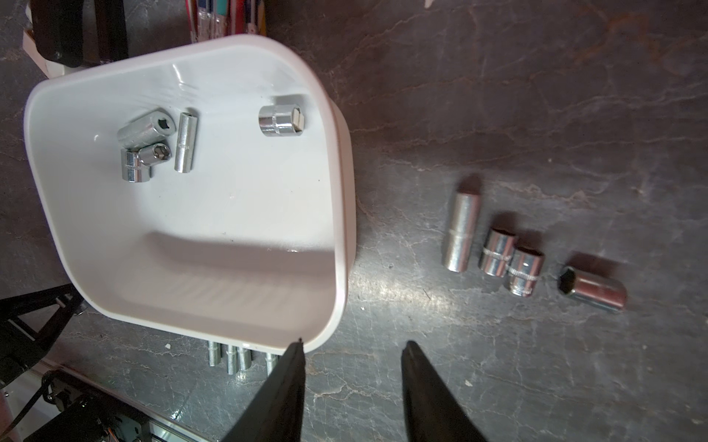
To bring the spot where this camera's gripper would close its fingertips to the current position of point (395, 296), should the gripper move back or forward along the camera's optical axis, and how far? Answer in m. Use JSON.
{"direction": "forward", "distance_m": 0.099}

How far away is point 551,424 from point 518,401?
0.084 ft

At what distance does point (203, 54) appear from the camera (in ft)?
0.41

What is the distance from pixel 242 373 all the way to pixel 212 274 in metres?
0.12

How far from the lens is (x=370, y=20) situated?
0.16 metres

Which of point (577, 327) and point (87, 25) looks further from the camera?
point (87, 25)

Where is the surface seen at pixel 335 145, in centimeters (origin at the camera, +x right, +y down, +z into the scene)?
(-0.7, -3.1, 11.5)

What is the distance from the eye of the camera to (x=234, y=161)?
0.686 feet

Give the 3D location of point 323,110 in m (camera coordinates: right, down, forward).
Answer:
(-0.012, -0.046, 0.114)

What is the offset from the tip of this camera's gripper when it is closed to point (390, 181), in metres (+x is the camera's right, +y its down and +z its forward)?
(0.028, -0.075, 0.080)

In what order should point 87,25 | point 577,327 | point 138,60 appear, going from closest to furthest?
point 138,60 → point 577,327 → point 87,25

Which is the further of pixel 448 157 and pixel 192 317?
pixel 192 317

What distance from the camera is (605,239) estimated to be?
14.6cm

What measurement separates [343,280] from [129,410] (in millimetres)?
443

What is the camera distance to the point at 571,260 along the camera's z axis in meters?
0.15

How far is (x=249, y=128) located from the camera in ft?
0.65

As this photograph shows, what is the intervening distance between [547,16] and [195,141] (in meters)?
0.26

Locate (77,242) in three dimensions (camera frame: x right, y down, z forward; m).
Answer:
(-0.228, 0.019, 0.208)

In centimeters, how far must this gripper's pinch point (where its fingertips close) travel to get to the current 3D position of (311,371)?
17.4

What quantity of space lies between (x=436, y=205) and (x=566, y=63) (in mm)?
97

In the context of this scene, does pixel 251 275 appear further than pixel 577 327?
Yes

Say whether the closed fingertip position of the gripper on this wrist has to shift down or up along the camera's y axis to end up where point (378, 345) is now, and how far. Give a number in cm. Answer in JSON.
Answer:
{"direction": "down", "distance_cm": 5.0}

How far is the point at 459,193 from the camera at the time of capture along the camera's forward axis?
0.497 ft

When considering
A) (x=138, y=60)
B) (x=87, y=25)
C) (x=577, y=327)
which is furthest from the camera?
(x=87, y=25)

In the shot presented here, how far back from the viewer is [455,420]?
60mm

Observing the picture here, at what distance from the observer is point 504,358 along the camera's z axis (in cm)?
18.1

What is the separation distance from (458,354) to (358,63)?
0.21 meters
